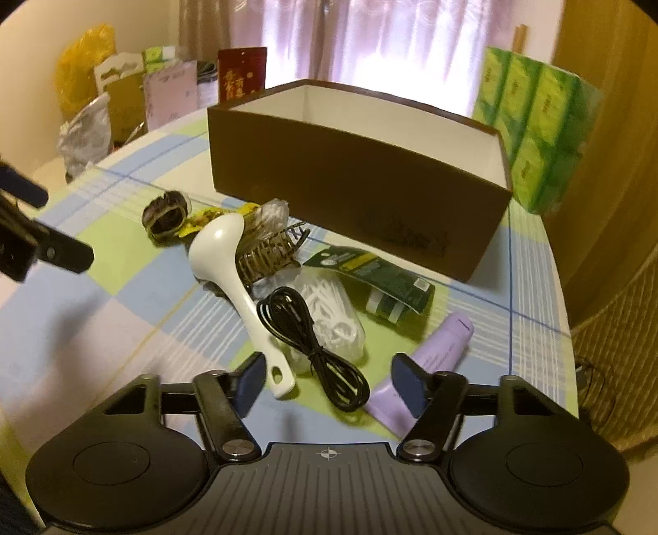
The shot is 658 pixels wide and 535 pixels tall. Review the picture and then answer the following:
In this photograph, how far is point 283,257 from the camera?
0.26 m

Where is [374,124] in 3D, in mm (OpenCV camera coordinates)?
(78, -273, 470)

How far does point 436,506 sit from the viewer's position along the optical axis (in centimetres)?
4.0

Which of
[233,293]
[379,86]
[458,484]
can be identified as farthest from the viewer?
[379,86]

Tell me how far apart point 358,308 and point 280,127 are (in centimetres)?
19.9

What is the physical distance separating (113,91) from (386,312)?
4.643 ft

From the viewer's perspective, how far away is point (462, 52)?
0.98 meters

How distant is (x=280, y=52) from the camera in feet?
4.12

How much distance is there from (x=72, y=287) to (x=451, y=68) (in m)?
1.53

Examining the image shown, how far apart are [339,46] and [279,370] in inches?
60.33

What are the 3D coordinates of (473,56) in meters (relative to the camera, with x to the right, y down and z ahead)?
(0.643, -1.017, 0.970)

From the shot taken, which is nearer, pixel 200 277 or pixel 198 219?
pixel 200 277

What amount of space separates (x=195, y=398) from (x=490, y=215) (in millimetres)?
271

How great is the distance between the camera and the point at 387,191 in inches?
11.20

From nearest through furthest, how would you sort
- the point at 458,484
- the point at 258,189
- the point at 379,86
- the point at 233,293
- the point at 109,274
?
the point at 458,484 < the point at 233,293 < the point at 109,274 < the point at 258,189 < the point at 379,86

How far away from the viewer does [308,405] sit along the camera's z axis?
0.691 feet

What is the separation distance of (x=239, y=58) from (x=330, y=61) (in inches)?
38.65

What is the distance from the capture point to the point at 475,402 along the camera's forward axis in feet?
0.26

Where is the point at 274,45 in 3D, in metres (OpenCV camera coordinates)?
(-0.282, -1.255, 1.232)

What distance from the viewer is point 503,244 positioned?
0.38 metres

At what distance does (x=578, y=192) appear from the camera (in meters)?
0.53

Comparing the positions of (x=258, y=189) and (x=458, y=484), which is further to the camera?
(x=258, y=189)
